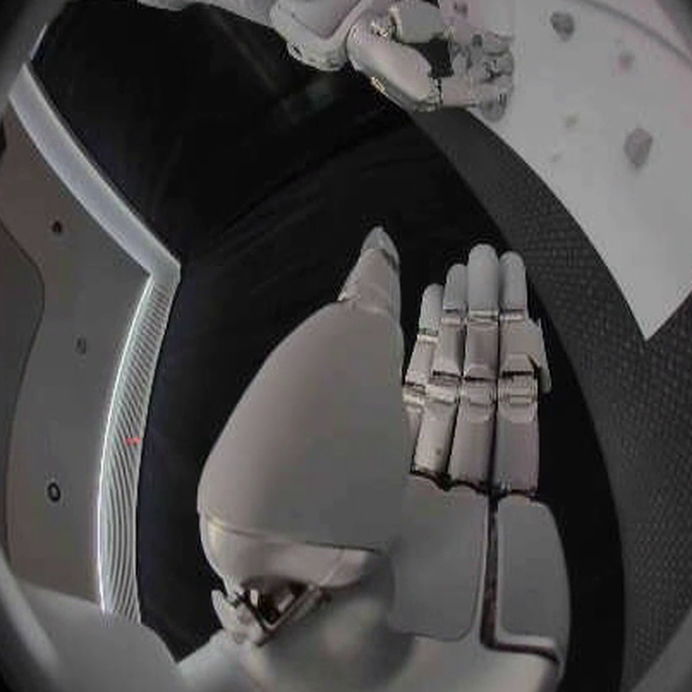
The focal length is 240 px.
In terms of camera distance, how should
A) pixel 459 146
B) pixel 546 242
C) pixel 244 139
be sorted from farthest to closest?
pixel 244 139 > pixel 459 146 > pixel 546 242

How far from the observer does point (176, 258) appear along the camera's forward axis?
4.944ft

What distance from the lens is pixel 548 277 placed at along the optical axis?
8.80 inches

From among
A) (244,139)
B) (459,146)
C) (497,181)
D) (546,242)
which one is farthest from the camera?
(244,139)

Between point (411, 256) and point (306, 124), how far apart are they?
0.898 meters

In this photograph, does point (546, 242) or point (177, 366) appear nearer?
point (546, 242)

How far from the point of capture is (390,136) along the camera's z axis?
42.40 inches

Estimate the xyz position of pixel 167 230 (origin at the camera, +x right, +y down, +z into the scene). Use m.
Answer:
(-1.292, -0.638, 1.323)

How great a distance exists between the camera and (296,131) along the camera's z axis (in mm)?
1059

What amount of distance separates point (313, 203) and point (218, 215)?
29.73 inches

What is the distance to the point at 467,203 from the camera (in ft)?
2.323

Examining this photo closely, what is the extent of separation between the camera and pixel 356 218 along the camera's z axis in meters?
0.918

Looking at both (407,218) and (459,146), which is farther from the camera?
(407,218)

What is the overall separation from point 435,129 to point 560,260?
40.8cm

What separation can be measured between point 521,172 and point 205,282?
156.9cm

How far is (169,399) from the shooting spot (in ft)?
3.468

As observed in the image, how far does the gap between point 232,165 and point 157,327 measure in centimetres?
95.9

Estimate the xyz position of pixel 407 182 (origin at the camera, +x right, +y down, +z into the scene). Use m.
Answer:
(0.258, -0.560, 0.882)

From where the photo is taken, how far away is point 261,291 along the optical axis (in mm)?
1011

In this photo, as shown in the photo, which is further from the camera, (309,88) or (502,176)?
(309,88)

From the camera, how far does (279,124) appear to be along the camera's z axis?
39.97 inches

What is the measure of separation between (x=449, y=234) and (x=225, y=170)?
127.6 cm

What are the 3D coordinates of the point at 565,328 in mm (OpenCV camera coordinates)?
(272, -15, 209)
